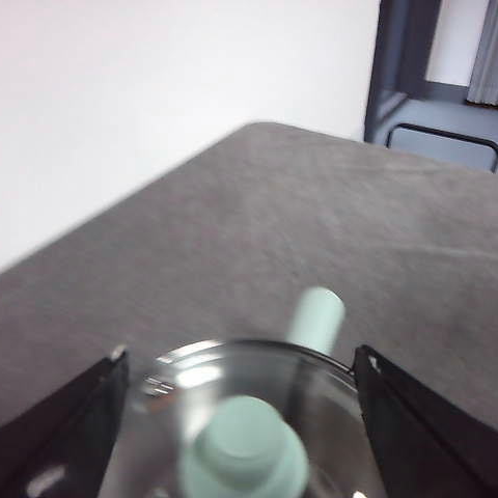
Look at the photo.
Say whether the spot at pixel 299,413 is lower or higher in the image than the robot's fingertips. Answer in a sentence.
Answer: In the image, the spot at pixel 299,413 appears lower than the robot's fingertips.
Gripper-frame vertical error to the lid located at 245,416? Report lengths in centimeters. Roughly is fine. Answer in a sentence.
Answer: The TCP, moving up or down in gripper coordinates to center on the lid located at 245,416, needs to go 5 cm down.
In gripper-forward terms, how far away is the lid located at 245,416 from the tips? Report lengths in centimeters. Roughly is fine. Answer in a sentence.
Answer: Along the tool axis, the lid located at 245,416 sits beyond the tool tip by 4 cm.
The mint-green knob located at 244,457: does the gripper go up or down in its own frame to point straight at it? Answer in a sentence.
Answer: To aim directly at the mint-green knob located at 244,457, the end effector must shift, in its own frame, down.
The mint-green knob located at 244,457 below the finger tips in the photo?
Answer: Yes.
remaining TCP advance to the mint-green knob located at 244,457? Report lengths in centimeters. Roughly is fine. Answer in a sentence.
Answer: For the fingertips to be even with the mint-green knob located at 244,457, the arm must advance 3 cm.
